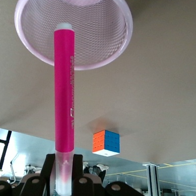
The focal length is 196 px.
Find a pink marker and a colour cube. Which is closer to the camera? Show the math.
Pink marker: pixel (64, 84), depth ≈ 13.6 cm
Colour cube: pixel (106, 141), depth ≈ 56.0 cm
Comparison: 13.6 < 56.0
Closer: pink marker
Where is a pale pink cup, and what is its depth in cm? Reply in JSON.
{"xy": [73, 18], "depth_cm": 21.1}
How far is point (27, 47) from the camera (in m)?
0.16
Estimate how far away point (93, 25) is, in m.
0.20
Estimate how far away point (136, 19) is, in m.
0.24
